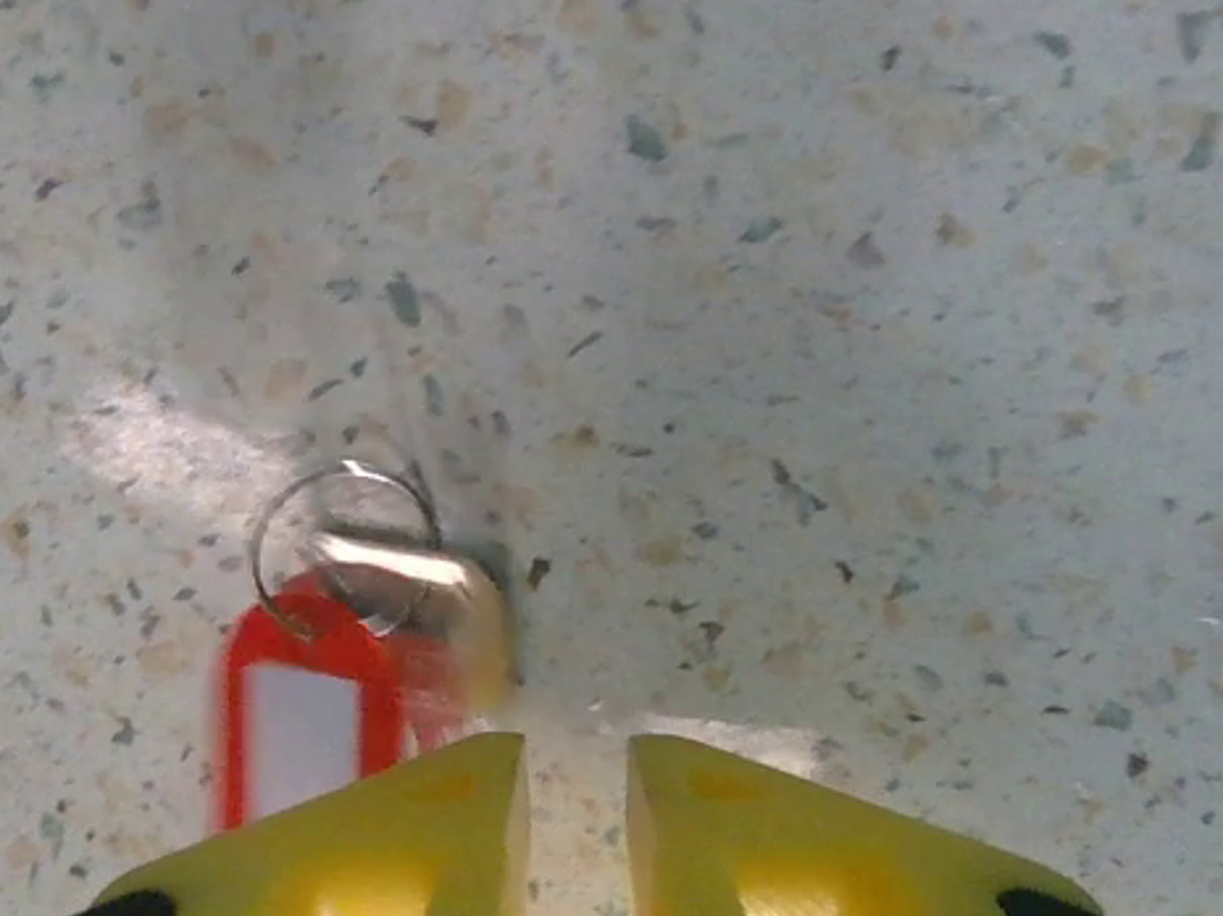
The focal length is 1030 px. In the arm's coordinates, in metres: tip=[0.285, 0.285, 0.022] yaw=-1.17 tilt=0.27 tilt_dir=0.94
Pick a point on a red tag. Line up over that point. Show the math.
Red tag: pixel (311, 714)
Where the gripper would land: (592, 716)
Gap right in the picture ≈ -0.030 m
Gap up in the picture ≈ -0.002 m
Picture right, in the arm's axes = (cos(yaw), sin(yaw)) = (cos(-1.17), sin(-1.17)) = (0.390, -0.921)
Picture up, in the arm's axes = (-sin(yaw), cos(yaw)) = (0.921, 0.390)
Move = gap right * picture right + gap up * picture up = -0.030 * (0.390, -0.921) + (-0.002) * (0.921, 0.390) = (-0.014, 0.027) m
Target = tip + move = (0.285, 0.285) + (-0.014, 0.027) = (0.271, 0.312) m
Distance to move = sqrt((-0.014)^2 + 0.027^2) = 0.030 m
Already lined up (within 0.02 m)? 0.030 >= 0.02, so no
